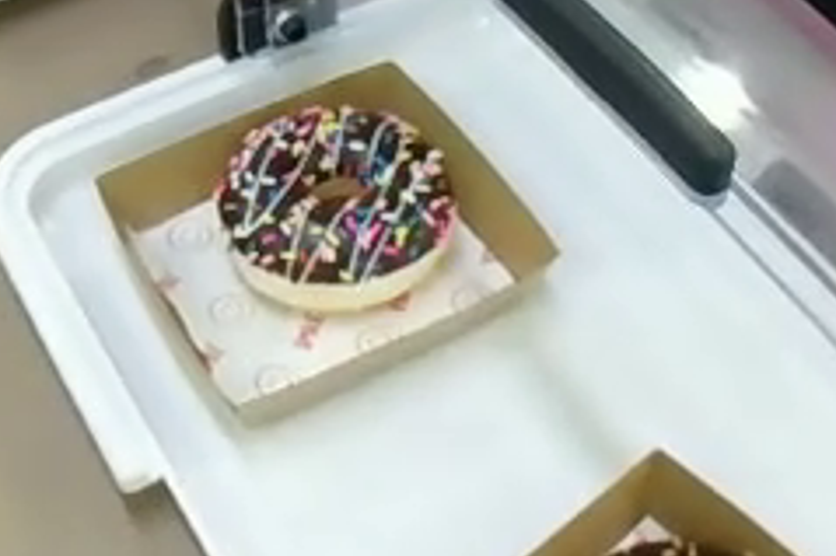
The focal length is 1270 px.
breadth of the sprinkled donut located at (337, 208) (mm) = 88
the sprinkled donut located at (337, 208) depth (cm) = 48.4
